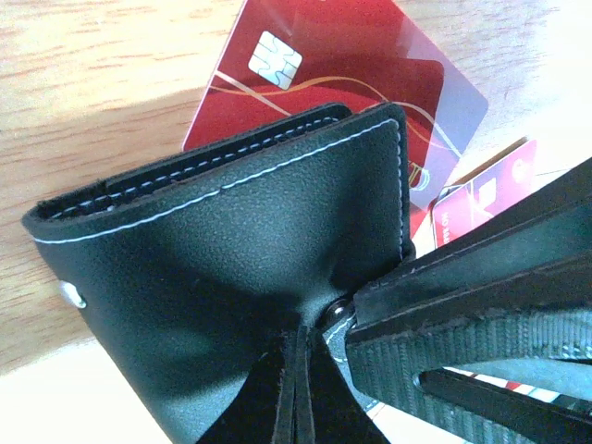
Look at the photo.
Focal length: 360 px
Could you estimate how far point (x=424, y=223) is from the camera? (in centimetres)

It's roughly 12.6 cm from the lens.

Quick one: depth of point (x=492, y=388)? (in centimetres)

About 7.5 cm from the camera.

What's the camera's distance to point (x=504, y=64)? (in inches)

Around 4.4 in.

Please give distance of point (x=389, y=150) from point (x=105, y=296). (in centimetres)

Looks like 6.6 cm.

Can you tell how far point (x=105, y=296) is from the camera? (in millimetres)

I'd say 65 mm.

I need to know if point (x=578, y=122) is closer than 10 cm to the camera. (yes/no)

no

